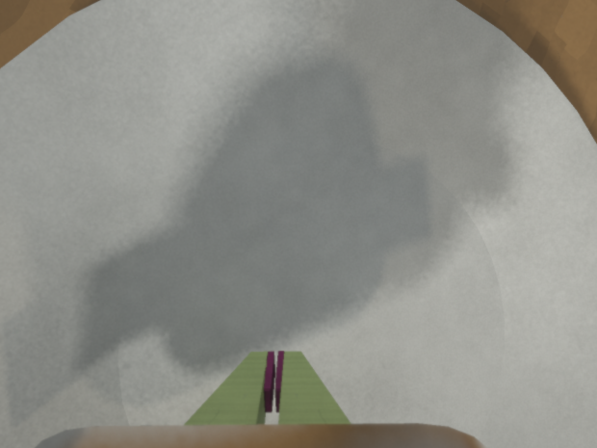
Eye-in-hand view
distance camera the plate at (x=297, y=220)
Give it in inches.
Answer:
6.0 inches
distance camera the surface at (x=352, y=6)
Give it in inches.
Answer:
5.8 inches
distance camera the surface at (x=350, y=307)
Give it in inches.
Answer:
6.2 inches
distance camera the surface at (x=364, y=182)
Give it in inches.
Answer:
6.4 inches
